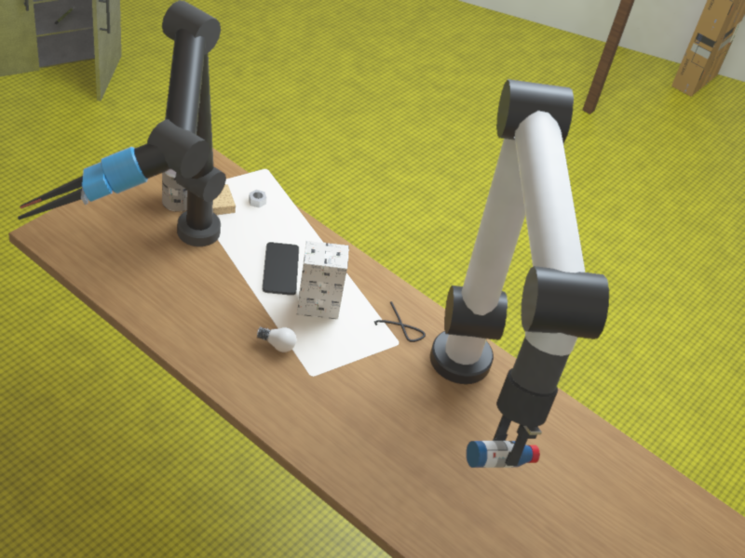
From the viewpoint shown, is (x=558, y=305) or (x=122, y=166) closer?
(x=558, y=305)

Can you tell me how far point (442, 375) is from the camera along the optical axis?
7.145 feet

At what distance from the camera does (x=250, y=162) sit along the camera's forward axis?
3695 mm

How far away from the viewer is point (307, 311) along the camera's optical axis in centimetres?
223.9

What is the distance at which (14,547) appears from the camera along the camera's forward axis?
2.560 m

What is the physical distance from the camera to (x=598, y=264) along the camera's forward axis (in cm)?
358.4

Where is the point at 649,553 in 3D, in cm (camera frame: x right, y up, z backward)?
(51.4, -51.1, -195.9)

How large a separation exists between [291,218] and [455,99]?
185.0 cm

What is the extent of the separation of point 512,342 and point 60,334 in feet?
4.438

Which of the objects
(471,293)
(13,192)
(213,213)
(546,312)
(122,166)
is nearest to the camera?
(546,312)

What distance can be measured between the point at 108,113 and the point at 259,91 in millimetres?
573

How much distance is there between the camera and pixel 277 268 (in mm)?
2326

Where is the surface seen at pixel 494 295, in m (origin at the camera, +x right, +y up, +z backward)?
(0.237, -0.032, -2.040)

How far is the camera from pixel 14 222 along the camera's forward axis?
3.324 metres

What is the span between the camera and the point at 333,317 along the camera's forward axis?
88.63 inches

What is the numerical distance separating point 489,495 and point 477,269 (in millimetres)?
429

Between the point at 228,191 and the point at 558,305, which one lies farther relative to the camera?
the point at 228,191

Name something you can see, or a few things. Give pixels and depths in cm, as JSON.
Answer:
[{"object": "bottle", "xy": [497, 454], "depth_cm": 168.8}, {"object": "nut", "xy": [259, 195], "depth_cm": 248.3}]
